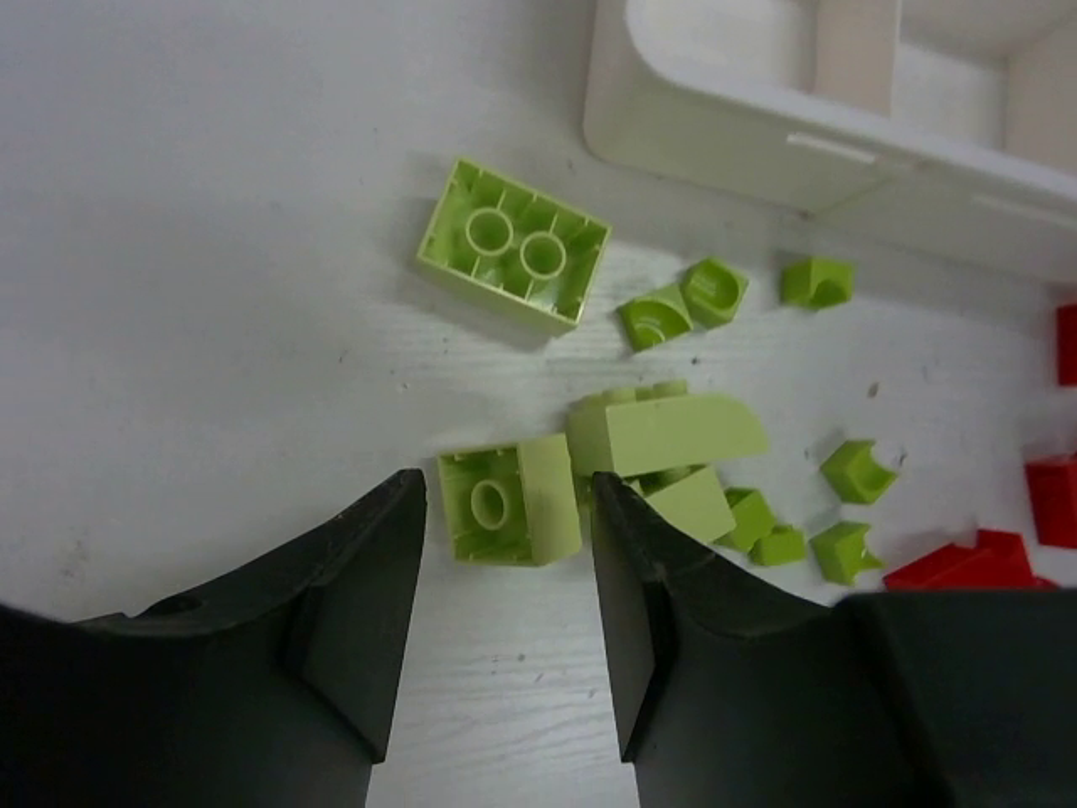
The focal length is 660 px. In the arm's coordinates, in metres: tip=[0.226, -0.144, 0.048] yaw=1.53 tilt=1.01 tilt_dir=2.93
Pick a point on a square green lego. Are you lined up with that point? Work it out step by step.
Square green lego: pixel (504, 497)
Going straight down, the gripper lands at: (498, 484)
Offset right in the picture ≈ 0.001 m
Offset up in the picture ≈ -0.003 m
Picture right, in the arm's axes = (cos(yaw), sin(yaw)) = (cos(1.53), sin(1.53)) = (0.041, 0.999)
Picture up, in the arm's axes = (-sin(yaw), cos(yaw)) = (-0.999, 0.041)
Move = offset right × picture right + offset up × picture up = 0.001 × (0.041, 0.999) + (-0.003) × (-0.999, 0.041) = (0.003, 0.001) m
Target = tip + move = (0.226, -0.144) + (0.003, 0.001) = (0.229, -0.143) m
Distance to move = √(0.003² + 0.001²) = 0.003 m
Lined up (within 0.02 m)? 0.003 < 0.02, so yes
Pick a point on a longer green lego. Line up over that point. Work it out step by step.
Longer green lego: pixel (665, 436)
Going straight down, the gripper lands at: (498, 484)
Offset right in the picture ≈ 0.044 m
Offset up in the picture ≈ 0.012 m
Picture right, in the arm's axes = (cos(yaw), sin(yaw)) = (cos(1.53), sin(1.53)) = (0.041, 0.999)
Picture up, in the arm's axes = (-sin(yaw), cos(yaw)) = (-0.999, 0.041)
Move = offset right × picture right + offset up × picture up = 0.044 × (0.041, 0.999) + 0.012 × (-0.999, 0.041) = (-0.010, 0.044) m
Target = tip + move = (0.226, -0.144) + (-0.010, 0.044) = (0.216, -0.100) m
Distance to move = √((-0.010)² + 0.044²) = 0.045 m
Already lined up (within 0.02 m)? 0.045 ≥ 0.02, so no
